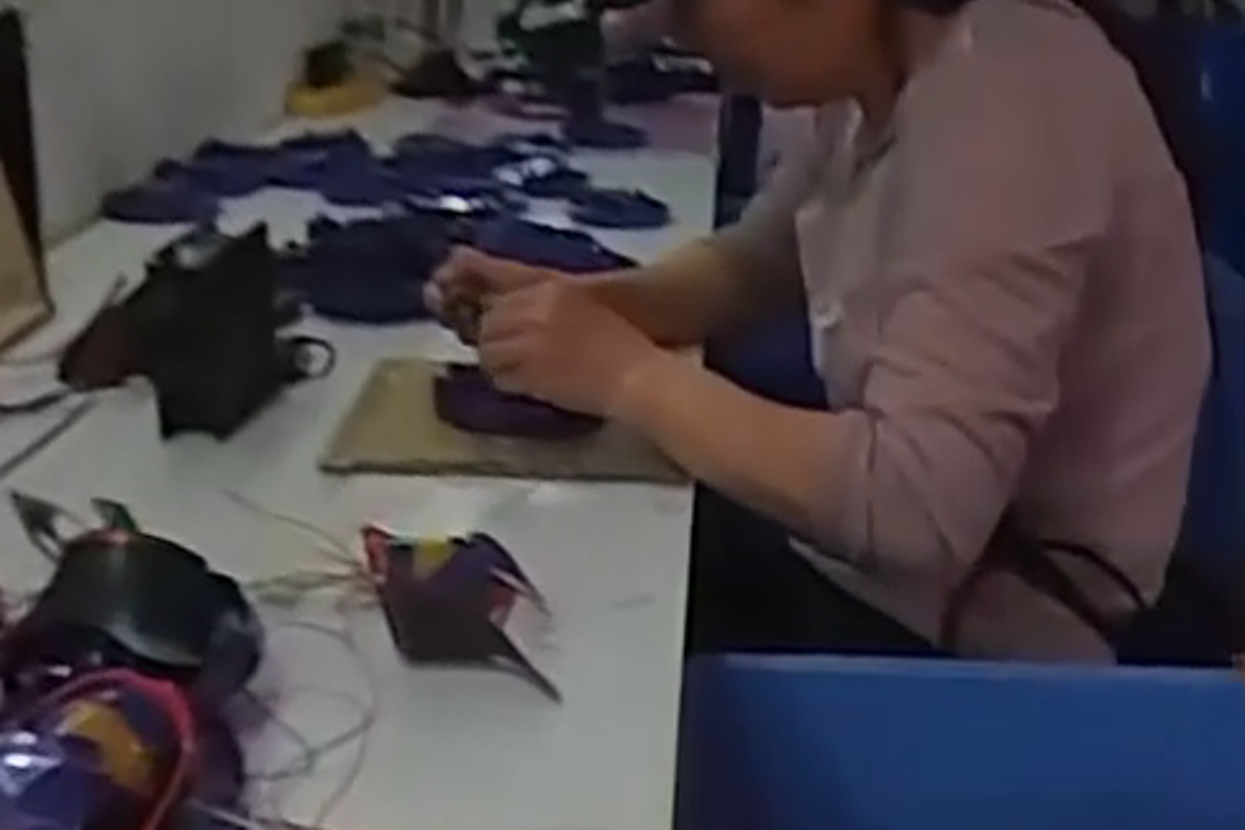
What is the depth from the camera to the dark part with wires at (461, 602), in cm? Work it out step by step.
Edge pixels: (362, 526), (560, 700)
Real size parallel to the image plane ~ 12.3 cm
Size in the image = sqrt((560 - 362)**2 + (700 - 526)**2) = 264 px
Focal length ~ 1610 px
Depth = focal length * real size / size in the image = 1610 * 12.3 / 264 = 75.0 cm
